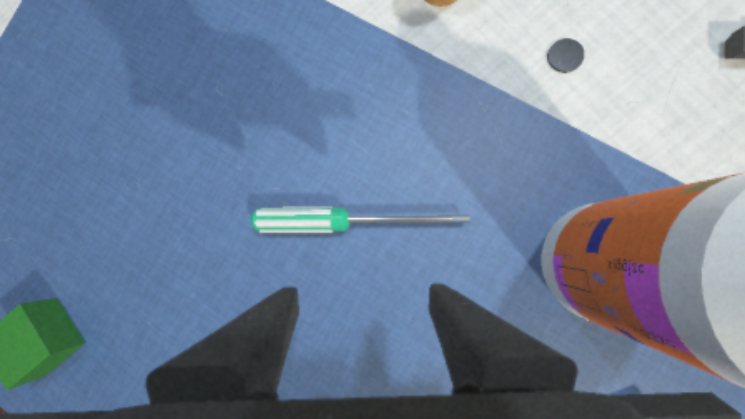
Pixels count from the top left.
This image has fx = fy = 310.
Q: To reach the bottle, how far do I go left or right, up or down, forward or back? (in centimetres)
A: 9.1 to the right, 1.6 up and 1.8 back
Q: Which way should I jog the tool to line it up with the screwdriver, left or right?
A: left
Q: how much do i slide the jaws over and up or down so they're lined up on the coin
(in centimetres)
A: 12.4 to the right and 10.0 up
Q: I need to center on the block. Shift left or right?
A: left
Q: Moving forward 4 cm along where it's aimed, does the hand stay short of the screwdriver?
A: Yes.
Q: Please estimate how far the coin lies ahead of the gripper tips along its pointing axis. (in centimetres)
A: 11.0
